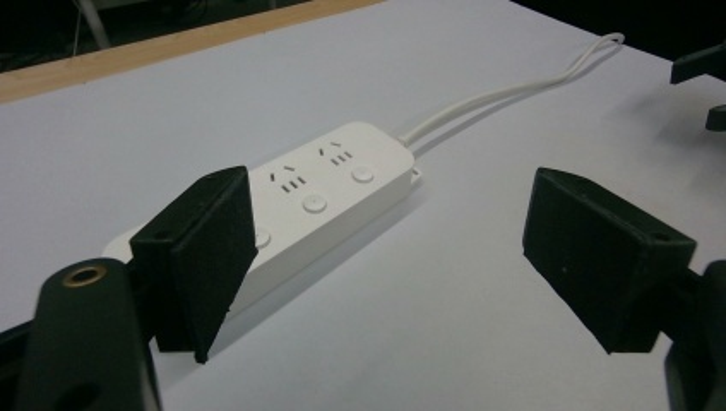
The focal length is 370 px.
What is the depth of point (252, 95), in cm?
37.0
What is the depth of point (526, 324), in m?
0.23
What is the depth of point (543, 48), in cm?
49.8
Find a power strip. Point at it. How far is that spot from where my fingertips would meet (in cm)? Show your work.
Where the fingertips would meet: pixel (396, 212), depth ≈ 11.2 cm
Power strip: pixel (324, 189), depth ≈ 24.5 cm
Ahead = object depth - fingertip depth = 24.5 - 11.2 = 13.3 cm
Right of the fingertips ≈ -3.5 cm
Down from the fingertips ≈ -1.3 cm
Distance = √(ahead² + right² + down²) = √(13.3² + (-3.5)² + (-1.3)²) = 13.8 cm
